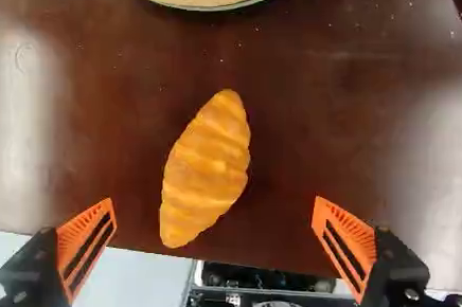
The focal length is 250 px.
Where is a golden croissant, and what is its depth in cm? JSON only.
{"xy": [207, 164], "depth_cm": 19.6}
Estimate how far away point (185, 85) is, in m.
0.237
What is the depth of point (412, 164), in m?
0.229
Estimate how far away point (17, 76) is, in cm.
24.7
